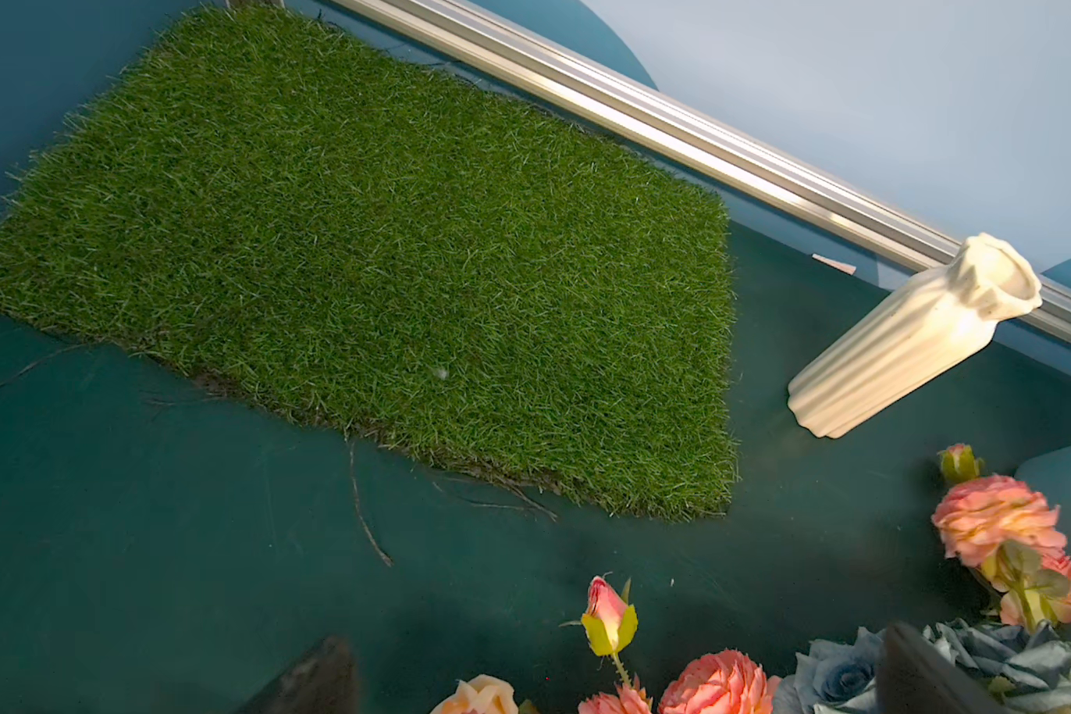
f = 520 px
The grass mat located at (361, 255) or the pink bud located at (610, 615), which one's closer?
The pink bud
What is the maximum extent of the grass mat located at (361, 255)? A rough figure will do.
Roughly 48 cm
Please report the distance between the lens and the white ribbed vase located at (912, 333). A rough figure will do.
Roughly 31 cm
